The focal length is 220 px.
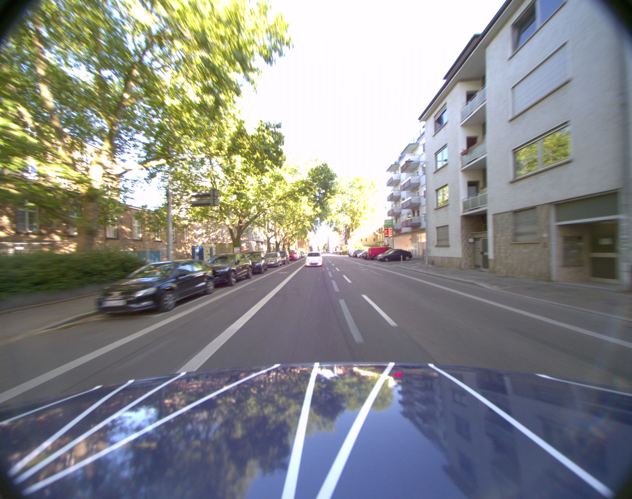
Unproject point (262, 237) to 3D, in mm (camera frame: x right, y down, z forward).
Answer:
(-12470, -3260, 50744)

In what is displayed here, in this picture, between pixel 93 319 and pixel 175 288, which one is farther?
pixel 175 288

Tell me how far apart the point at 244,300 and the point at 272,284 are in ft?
11.8

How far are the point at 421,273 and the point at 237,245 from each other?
1955cm

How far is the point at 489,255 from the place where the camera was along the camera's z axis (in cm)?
1169

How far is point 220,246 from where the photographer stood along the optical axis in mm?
28646

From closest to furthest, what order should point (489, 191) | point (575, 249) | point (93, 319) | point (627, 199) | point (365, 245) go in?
1. point (93, 319)
2. point (627, 199)
3. point (575, 249)
4. point (489, 191)
5. point (365, 245)

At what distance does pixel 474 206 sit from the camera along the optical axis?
42.7ft

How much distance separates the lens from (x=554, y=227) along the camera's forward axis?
862 centimetres

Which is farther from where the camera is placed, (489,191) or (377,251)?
(377,251)

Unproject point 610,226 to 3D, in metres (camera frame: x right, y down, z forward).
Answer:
(9.76, -0.86, 7.38)

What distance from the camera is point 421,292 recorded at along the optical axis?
8691mm

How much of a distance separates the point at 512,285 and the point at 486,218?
6.00m

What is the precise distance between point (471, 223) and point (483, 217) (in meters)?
0.70

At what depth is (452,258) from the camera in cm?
1511

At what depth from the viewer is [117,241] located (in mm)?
26170

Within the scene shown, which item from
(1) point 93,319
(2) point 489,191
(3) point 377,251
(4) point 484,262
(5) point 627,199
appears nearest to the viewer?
(1) point 93,319

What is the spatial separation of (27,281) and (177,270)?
3.91 metres

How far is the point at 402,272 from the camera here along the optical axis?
1610cm

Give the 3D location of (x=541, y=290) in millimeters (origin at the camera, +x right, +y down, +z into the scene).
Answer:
(8446, 1440, 8364)

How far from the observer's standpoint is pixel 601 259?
26.9 ft

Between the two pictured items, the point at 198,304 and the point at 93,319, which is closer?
the point at 93,319

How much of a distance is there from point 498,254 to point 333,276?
8.70m
